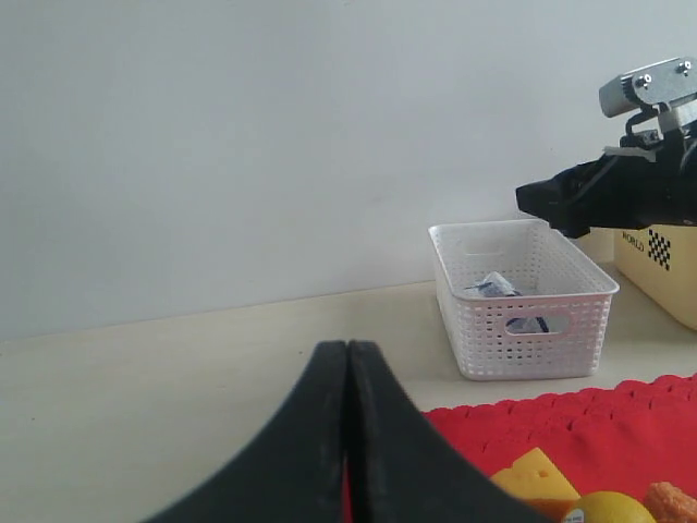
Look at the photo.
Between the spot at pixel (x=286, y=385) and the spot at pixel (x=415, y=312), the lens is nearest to the spot at pixel (x=286, y=385).
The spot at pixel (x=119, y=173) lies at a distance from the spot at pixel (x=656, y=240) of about 24.1 inches.
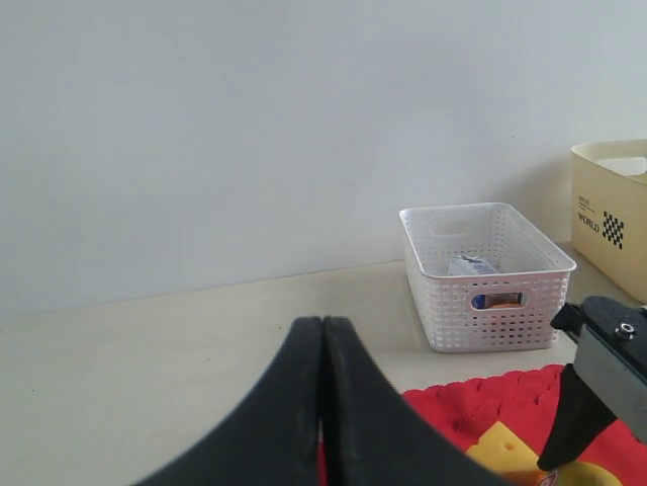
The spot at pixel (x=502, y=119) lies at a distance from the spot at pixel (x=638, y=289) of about 9.1 inches.
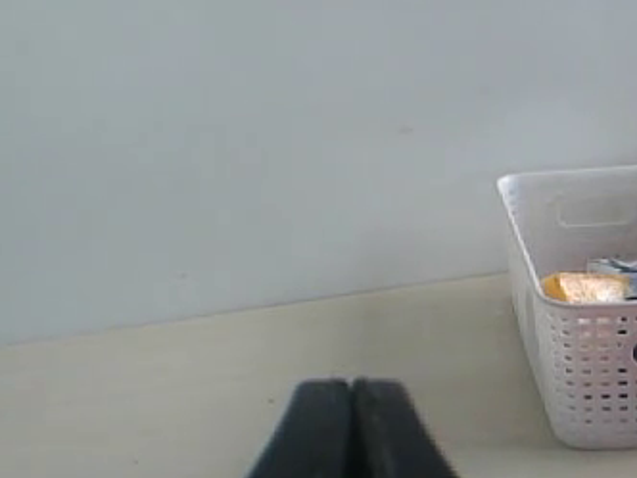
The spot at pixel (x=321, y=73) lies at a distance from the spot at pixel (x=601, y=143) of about 7.6 inches.
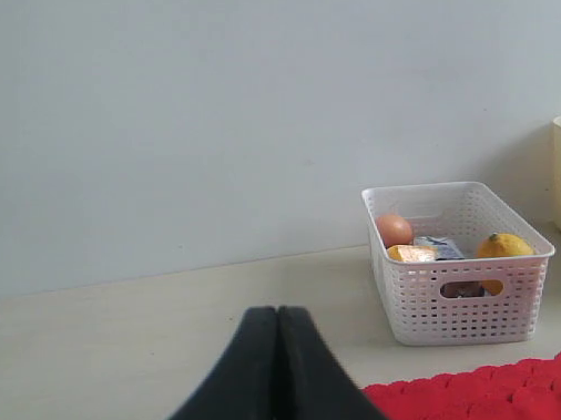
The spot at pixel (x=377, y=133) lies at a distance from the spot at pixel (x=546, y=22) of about 8.2 inches.
